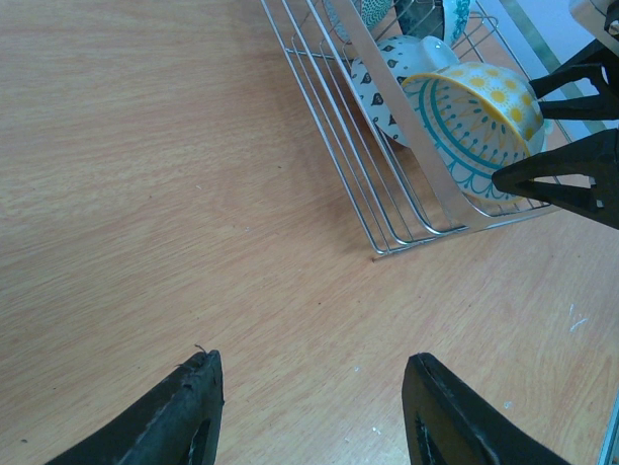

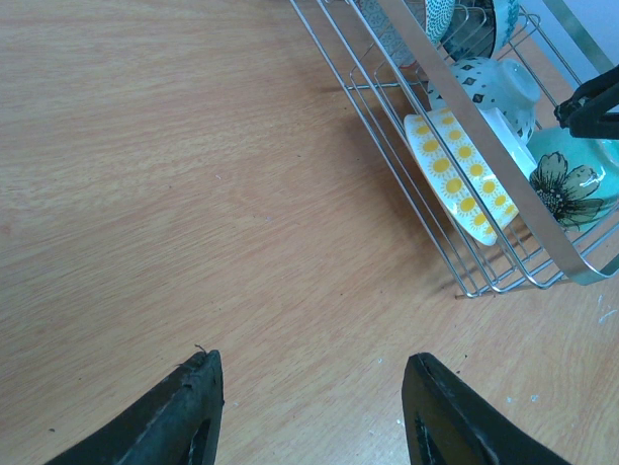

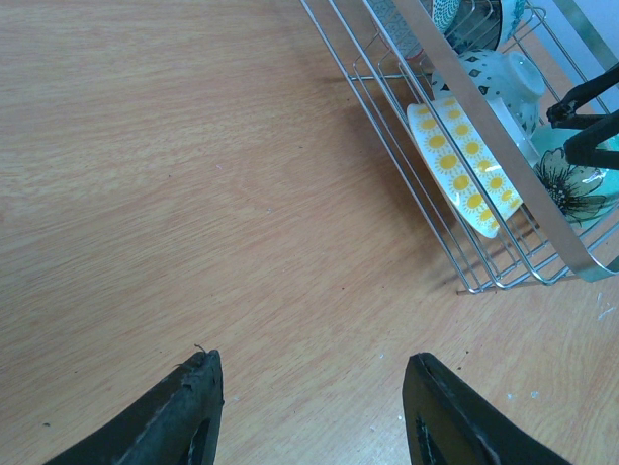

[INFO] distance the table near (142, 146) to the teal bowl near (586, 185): 37.1 cm.
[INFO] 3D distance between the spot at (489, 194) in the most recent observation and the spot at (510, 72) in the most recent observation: 13.8 cm.
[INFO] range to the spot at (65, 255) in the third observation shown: 19.4 cm.
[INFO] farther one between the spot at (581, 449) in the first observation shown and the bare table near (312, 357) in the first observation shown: The spot at (581, 449) in the first observation shown.
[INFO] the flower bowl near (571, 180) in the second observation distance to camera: 36.5 cm.
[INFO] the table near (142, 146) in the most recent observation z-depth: 23.8 cm.
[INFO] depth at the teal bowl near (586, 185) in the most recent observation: 35.5 cm.
